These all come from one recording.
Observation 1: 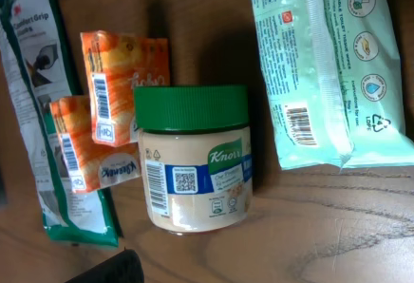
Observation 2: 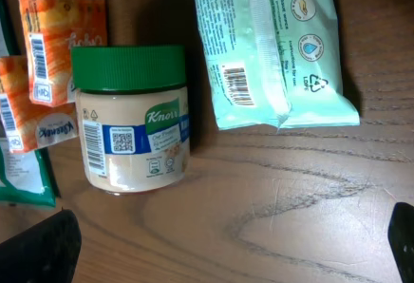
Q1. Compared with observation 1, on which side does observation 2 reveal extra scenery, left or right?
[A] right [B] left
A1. A

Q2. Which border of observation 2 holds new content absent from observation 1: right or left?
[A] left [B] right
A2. B

